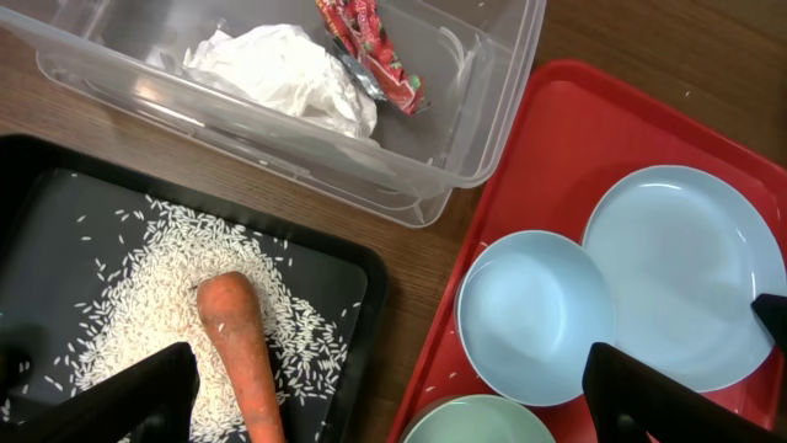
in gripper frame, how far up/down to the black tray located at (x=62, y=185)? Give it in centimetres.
2.8 down

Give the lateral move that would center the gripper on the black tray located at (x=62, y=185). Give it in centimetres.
23.7 to the left

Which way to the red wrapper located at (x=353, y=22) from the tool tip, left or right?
left

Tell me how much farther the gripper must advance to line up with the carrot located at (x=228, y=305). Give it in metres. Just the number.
0.132

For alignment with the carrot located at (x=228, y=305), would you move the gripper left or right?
left

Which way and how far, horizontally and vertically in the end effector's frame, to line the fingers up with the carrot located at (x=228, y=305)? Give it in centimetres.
10.5 to the left, 8.6 down

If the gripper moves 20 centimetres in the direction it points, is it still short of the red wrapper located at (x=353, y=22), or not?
yes

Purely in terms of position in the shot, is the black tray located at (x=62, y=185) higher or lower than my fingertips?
higher

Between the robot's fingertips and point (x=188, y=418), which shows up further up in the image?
the robot's fingertips

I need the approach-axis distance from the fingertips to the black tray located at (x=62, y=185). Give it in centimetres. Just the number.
19.2

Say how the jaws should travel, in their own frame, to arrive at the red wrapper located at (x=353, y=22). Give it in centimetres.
3.3 to the left, 7.6 up, 28.6 forward

